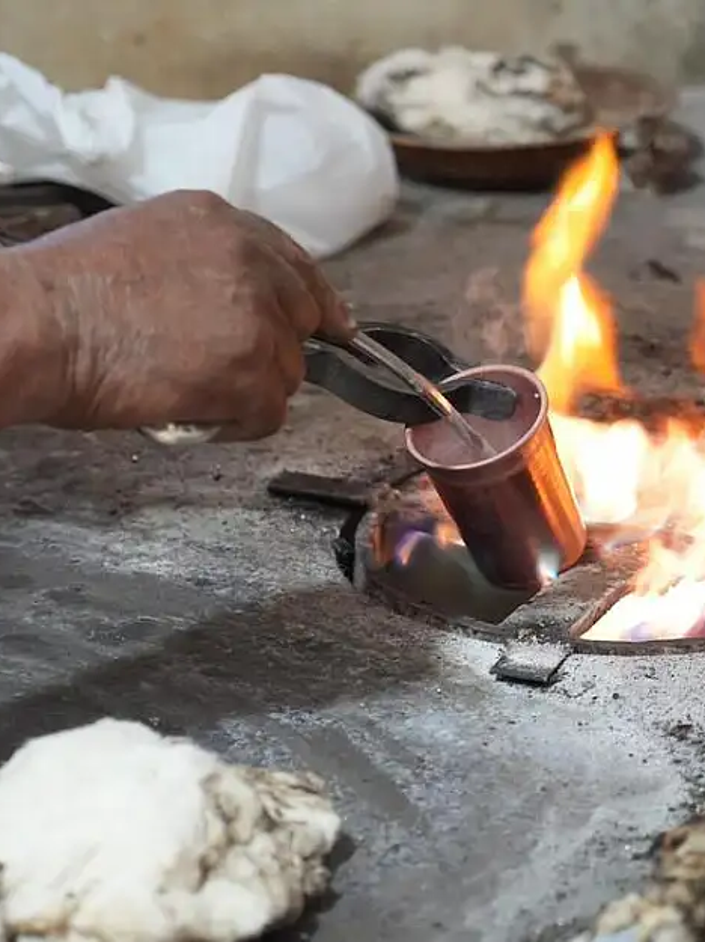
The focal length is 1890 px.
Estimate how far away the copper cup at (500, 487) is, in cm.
223.4
